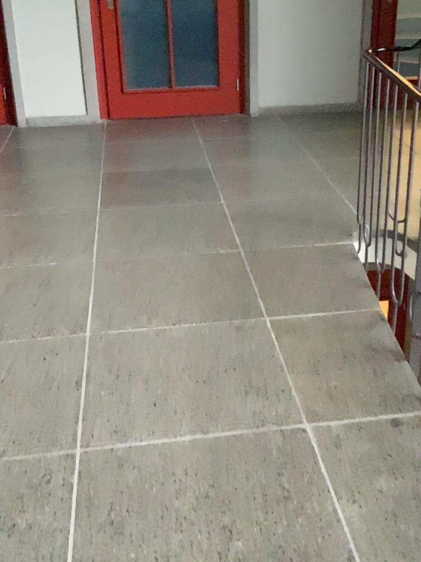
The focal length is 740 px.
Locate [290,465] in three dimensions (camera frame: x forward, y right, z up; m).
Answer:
(2.15, 0.23, -0.52)

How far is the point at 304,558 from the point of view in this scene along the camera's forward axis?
6.05 feet

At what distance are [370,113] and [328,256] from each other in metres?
0.70

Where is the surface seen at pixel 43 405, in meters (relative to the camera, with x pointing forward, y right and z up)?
(2.44, -0.53, -0.40)

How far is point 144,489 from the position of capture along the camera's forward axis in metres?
2.08

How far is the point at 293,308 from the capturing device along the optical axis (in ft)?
9.76

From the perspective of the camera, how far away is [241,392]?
97.7 inches

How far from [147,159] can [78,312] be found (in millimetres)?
2090

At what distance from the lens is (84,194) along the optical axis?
4.25 meters

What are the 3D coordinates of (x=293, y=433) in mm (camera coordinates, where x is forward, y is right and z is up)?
(2274, 253, -461)

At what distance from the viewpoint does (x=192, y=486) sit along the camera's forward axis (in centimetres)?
209

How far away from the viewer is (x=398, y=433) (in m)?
2.25

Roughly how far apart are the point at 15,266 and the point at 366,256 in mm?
1570

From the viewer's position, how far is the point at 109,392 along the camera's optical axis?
8.20 ft

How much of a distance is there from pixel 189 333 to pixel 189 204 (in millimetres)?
1391

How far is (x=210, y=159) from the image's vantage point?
4.85m
